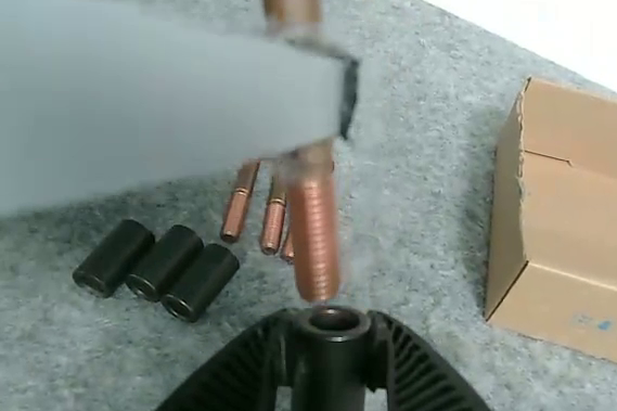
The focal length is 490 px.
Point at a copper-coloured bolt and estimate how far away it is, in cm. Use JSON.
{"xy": [240, 202], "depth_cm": 25.3}
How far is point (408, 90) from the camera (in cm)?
36.6
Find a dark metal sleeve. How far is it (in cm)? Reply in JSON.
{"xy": [102, 272], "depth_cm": 21.0}
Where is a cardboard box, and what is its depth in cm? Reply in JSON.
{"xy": [593, 210], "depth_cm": 30.4}
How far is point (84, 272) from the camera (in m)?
0.209
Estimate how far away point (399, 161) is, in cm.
30.9
